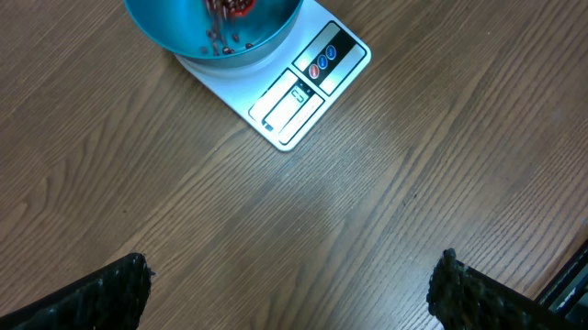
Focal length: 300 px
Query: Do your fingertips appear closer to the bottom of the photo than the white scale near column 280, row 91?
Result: yes
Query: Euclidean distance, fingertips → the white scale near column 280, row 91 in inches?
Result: 10.1 inches
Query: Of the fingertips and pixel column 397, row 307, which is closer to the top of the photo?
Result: the fingertips
